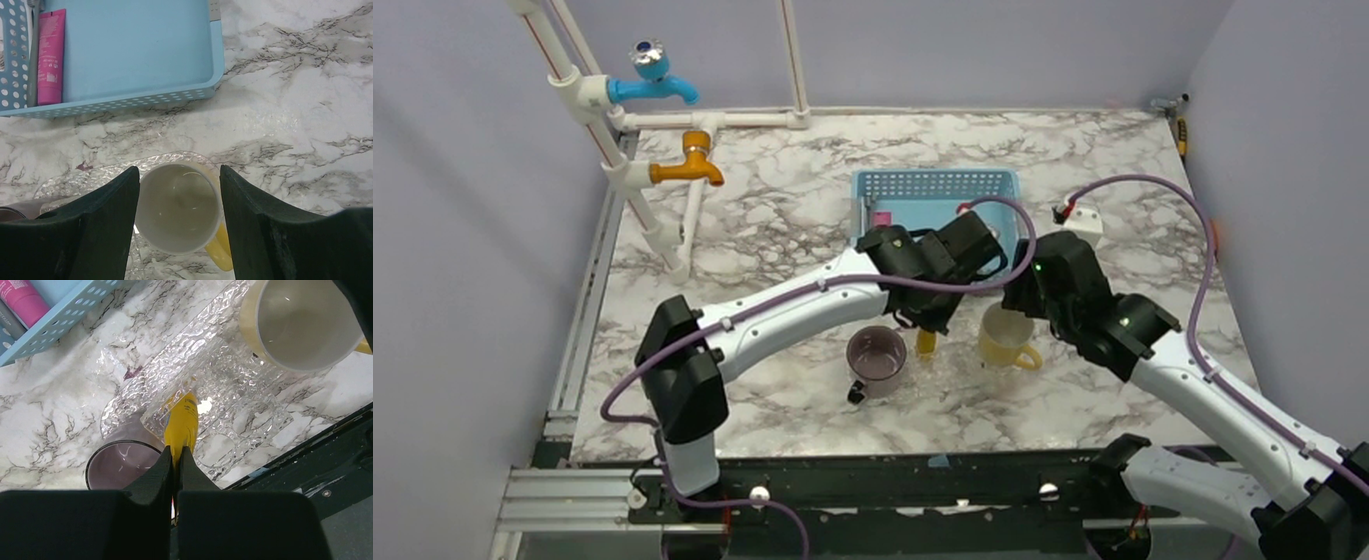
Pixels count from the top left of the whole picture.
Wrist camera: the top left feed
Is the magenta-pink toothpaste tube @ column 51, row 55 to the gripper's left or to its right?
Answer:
From what I can see, left.
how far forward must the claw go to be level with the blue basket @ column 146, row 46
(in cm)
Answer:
22.7cm along the approach axis.
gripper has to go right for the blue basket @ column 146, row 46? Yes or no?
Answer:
No.
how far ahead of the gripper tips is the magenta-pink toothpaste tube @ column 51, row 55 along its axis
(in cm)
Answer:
About 22.0cm along the axis.
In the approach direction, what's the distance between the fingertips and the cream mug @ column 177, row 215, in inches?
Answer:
1.0in.
